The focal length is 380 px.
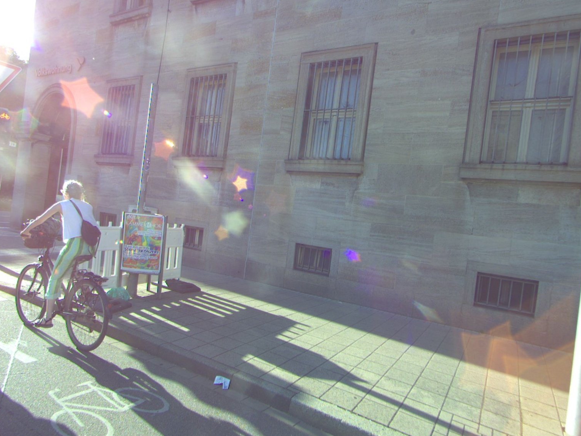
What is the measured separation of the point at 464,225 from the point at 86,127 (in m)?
11.1

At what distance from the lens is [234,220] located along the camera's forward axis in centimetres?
860

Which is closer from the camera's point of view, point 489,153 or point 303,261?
point 489,153

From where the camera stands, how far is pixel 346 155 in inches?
304

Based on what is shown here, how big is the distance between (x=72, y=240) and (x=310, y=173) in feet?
15.6

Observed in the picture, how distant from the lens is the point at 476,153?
6227mm

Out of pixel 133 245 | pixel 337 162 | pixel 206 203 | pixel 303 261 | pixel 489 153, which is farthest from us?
pixel 206 203

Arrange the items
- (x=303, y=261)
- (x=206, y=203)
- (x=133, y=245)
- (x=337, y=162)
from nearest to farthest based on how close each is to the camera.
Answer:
(x=133, y=245) → (x=337, y=162) → (x=303, y=261) → (x=206, y=203)

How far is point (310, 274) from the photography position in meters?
7.53

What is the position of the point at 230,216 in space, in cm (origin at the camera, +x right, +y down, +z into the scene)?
(-139, -4, 866)

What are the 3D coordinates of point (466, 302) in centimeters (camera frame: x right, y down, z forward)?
(283, 132, 615)

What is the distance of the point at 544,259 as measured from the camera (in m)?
5.73

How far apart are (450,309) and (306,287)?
2.67 metres

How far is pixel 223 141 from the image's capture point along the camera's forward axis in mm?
8865

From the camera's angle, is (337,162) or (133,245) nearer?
(133,245)

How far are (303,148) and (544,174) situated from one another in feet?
13.9

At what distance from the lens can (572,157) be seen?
18.5ft

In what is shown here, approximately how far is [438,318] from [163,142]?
25.3 ft

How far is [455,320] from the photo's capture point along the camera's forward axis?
6.20 m

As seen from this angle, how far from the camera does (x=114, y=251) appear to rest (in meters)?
5.63

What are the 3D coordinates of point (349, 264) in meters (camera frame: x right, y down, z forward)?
(1.10, 0.85, 7.19)

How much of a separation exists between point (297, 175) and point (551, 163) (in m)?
4.34
